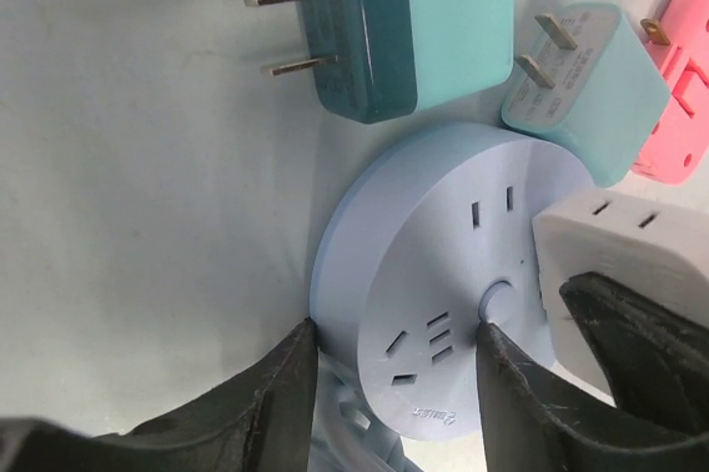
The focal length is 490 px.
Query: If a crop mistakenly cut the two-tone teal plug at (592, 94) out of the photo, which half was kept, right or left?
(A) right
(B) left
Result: B
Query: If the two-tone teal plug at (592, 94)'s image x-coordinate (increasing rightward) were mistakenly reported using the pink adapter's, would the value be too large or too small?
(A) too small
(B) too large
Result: B
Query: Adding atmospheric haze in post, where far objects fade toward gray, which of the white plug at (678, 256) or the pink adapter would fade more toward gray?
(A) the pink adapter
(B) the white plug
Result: A
